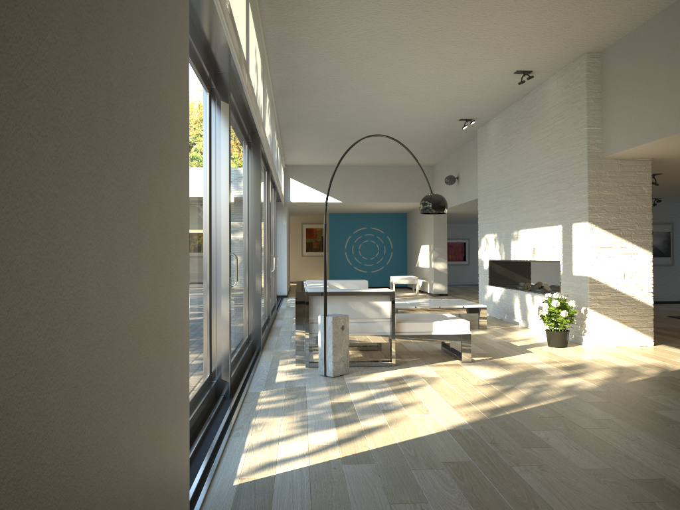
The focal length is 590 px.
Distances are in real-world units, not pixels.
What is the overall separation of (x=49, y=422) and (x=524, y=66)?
657 cm

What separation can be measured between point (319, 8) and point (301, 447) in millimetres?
3666

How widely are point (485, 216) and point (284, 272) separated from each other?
5.57m

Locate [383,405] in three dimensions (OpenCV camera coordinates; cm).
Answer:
(28, 100, 374)

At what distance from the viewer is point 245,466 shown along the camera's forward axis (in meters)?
2.66

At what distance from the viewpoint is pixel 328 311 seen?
5.11m

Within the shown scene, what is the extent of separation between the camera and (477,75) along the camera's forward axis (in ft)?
22.5

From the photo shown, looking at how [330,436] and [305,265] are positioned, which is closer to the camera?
[330,436]

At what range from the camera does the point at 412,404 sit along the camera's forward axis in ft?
12.3

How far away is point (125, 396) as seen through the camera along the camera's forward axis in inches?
51.7

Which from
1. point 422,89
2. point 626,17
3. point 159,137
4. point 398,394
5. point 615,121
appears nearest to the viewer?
point 159,137

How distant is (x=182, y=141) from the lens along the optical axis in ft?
6.47

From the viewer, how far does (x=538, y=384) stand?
4.33m

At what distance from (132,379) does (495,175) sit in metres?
8.22

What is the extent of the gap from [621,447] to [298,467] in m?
1.60

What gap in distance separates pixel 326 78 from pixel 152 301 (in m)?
5.83

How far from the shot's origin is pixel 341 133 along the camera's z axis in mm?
10054

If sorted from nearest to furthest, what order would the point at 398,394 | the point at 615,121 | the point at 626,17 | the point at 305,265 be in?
the point at 398,394, the point at 626,17, the point at 615,121, the point at 305,265

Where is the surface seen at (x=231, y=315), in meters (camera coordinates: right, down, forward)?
(-0.83, 0.52, 4.48)

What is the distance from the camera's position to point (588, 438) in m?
3.04

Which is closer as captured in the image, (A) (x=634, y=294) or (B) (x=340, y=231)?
(A) (x=634, y=294)

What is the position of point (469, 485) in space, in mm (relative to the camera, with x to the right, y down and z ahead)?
(532, 982, 2427)

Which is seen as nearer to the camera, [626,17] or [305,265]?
[626,17]
